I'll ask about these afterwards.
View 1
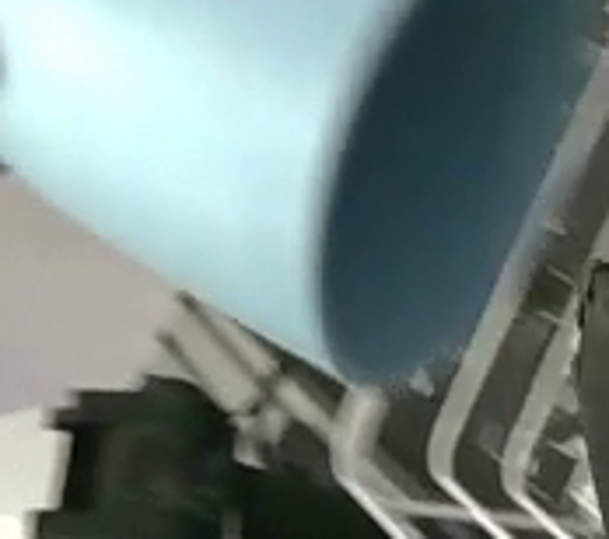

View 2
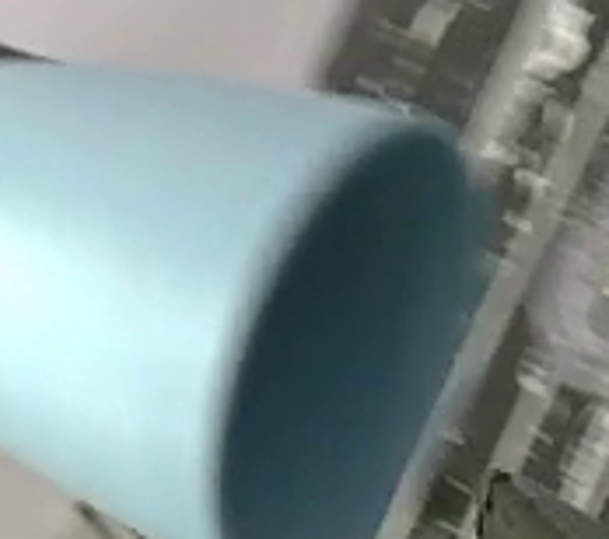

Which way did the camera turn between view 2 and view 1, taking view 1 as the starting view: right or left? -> right
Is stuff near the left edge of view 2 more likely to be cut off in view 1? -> no
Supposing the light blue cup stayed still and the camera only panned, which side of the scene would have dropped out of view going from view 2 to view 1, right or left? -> right
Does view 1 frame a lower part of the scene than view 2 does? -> yes
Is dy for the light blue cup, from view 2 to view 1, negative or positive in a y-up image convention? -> positive
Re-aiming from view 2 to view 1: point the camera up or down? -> down
